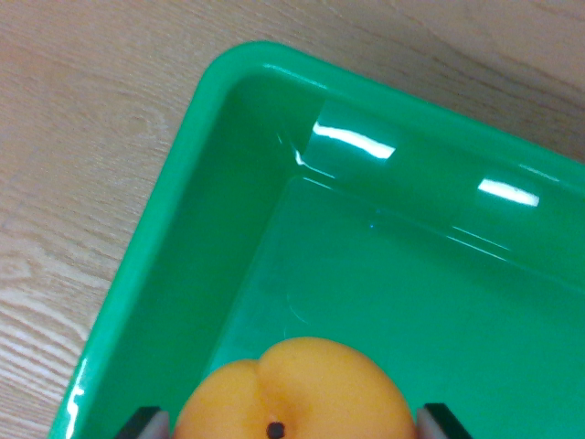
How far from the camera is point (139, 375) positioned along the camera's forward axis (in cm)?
24.5

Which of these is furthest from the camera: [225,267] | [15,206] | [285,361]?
[15,206]

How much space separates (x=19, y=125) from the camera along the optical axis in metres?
0.351

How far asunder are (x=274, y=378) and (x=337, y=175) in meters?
0.198

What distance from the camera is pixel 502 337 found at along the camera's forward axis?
1.067 ft

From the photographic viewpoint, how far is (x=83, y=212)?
349mm

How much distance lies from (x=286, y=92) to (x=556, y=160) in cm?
10.2

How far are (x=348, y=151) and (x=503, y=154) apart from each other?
0.082 metres

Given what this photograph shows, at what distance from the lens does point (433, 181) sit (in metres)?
0.262

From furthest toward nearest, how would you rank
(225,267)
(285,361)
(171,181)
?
(225,267) → (171,181) → (285,361)

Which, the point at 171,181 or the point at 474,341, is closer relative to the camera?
the point at 171,181

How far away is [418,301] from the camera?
328mm

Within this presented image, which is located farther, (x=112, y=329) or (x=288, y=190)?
(x=288, y=190)

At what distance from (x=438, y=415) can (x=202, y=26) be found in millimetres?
279

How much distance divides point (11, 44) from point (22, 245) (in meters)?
0.126

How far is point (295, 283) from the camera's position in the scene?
0.332 meters

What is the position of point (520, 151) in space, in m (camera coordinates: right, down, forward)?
(0.080, -0.027, 0.202)

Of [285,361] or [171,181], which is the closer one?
[285,361]

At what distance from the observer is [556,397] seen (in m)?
0.323

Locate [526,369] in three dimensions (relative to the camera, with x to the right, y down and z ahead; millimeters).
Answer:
(132, 83, 324)

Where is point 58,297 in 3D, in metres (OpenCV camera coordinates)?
(-0.148, 0.045, 0.351)

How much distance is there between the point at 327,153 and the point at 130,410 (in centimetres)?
15.3

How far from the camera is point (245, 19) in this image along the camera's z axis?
1.109 ft
